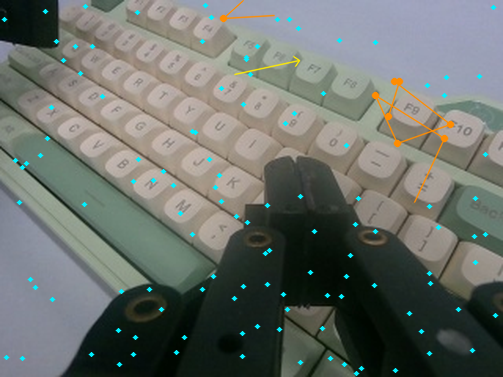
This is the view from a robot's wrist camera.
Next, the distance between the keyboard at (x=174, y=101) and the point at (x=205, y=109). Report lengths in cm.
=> 1.8
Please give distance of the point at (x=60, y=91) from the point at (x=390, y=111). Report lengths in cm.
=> 16.6
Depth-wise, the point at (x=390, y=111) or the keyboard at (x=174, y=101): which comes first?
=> point at (x=390, y=111)
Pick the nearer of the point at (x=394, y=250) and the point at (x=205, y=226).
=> point at (x=394, y=250)
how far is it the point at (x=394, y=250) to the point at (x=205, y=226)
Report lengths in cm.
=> 8.0
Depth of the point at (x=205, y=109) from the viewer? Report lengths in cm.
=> 15.8
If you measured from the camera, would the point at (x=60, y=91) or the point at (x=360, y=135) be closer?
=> point at (x=360, y=135)
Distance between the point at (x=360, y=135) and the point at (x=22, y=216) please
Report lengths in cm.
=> 17.0
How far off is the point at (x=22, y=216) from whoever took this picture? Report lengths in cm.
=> 18.0
